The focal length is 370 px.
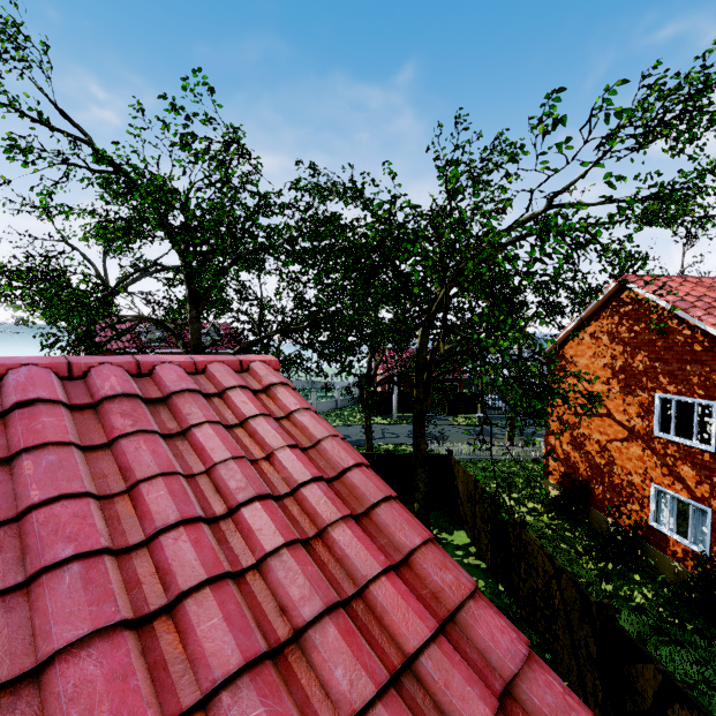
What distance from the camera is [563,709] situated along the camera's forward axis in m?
2.36

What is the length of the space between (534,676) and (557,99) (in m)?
6.11

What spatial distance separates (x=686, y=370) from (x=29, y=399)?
15.0 metres

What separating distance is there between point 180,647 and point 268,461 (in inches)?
59.3

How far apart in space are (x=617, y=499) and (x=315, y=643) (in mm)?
15811

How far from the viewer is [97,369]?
135 inches

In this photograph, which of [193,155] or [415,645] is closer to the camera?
[415,645]

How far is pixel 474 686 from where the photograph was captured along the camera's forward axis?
7.39ft

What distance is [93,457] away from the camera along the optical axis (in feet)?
8.78

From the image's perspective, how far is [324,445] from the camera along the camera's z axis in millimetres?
3715

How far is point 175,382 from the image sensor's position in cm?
365

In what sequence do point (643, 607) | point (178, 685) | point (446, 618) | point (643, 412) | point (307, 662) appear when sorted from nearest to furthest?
point (178, 685), point (307, 662), point (446, 618), point (643, 607), point (643, 412)

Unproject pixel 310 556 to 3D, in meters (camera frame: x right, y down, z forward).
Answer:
(-0.35, 1.44, 2.67)

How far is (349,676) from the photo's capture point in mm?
2031

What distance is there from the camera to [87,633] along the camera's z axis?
5.63 feet

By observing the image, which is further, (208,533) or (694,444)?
(694,444)

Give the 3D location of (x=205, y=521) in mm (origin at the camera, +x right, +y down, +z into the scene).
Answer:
(-1064, 1142, 2569)

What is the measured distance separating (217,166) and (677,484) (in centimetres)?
1595

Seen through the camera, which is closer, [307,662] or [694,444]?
[307,662]

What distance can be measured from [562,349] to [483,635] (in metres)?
17.4

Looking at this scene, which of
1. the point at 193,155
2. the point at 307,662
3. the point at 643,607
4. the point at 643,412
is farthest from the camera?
the point at 643,412

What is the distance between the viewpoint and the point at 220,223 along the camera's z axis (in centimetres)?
1156

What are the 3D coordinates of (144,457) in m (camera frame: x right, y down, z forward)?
(-1.58, 0.73, 2.71)
